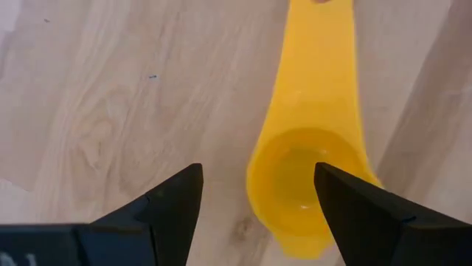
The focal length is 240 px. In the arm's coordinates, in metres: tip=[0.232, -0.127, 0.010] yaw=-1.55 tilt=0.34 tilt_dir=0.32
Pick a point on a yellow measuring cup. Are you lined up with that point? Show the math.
Yellow measuring cup: at (306, 188)
Spot straight below the gripper: (260, 169)
Gap right in the picture ≈ 0.024 m
Gap up in the picture ≈ -0.009 m
Picture right, in the arm's axes = (cos(yaw), sin(yaw)) = (cos(-1.55), sin(-1.55)) = (0.021, -1.000)
Picture up, in the arm's axes = (-sin(yaw), cos(yaw)) = (1.000, 0.021)
Move = gap right * picture right + gap up * picture up = 0.024 * (0.021, -1.000) + (-0.009) * (1.000, 0.021) = (-0.008, -0.024) m
Target = tip + move = (0.232, -0.127) + (-0.008, -0.024) = (0.224, -0.151) m
Length of the move = sqrt((-0.008)^2 + (-0.024)^2) = 0.025 m
Lined up (within 0.02 m)? 0.025 >= 0.02, so no
